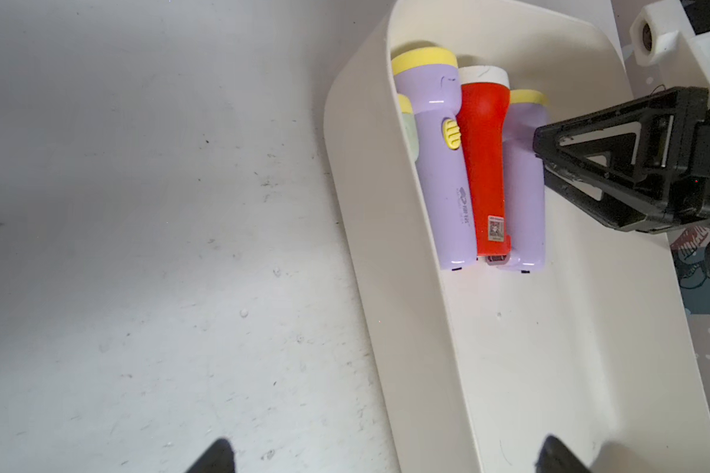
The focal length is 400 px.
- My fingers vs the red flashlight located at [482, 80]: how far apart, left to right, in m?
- Right by 0.063 meters
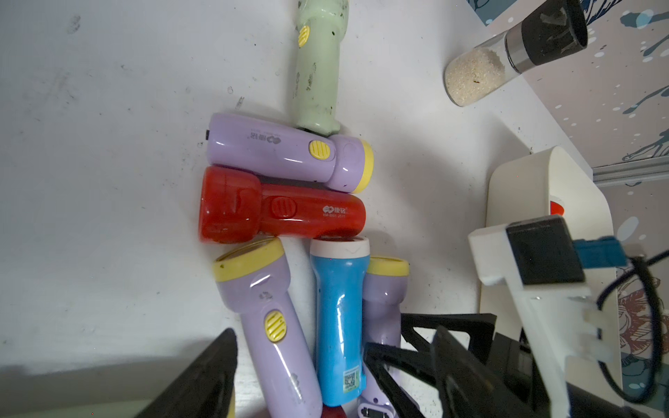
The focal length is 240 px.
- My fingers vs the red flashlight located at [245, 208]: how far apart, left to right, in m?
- Left by 0.052 meters
